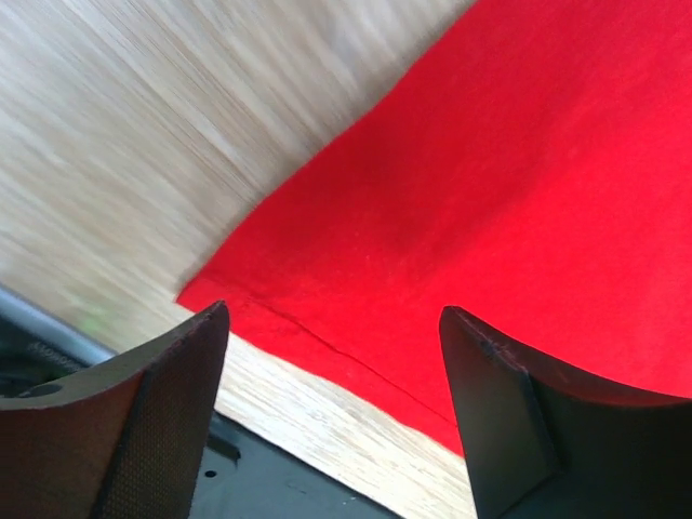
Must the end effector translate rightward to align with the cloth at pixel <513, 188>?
yep

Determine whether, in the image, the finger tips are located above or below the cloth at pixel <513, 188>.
In the image, the finger tips are below the cloth at pixel <513, 188>.

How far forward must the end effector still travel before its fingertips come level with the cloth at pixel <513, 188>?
Counting only the direction the gripper points, the cloth at pixel <513, 188> is ahead of the jaw tips by 1.9 in.

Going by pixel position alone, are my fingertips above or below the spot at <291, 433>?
The fingertips appear above the spot at <291, 433> in the frame.

